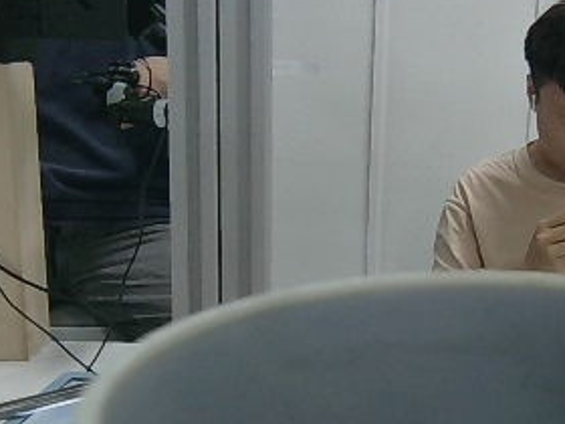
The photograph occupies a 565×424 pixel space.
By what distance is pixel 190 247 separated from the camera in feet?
1.983

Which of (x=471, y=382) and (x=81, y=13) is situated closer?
(x=471, y=382)

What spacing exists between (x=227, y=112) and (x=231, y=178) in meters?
0.041

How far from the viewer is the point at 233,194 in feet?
1.957

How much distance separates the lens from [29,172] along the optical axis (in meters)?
1.304

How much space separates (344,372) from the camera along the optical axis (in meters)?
0.135

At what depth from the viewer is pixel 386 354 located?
0.137 metres

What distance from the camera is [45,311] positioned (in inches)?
53.02

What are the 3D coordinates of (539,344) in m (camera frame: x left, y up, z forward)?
(-0.039, -0.020, 0.136)

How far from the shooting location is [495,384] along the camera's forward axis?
0.139 m

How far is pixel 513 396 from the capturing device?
138mm

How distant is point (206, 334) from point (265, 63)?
1.539 ft

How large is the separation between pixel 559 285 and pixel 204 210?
1.555 feet

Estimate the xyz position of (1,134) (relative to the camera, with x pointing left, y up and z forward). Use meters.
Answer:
(0.358, 0.097, 1.253)

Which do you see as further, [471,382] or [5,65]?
[5,65]

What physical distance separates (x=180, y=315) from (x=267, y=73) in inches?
6.49

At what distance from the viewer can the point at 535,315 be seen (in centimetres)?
13.6

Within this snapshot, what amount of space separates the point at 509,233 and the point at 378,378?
1.450 meters

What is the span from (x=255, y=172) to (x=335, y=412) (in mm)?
462

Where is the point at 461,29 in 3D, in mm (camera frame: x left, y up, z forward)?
(-466, 475, 2444)
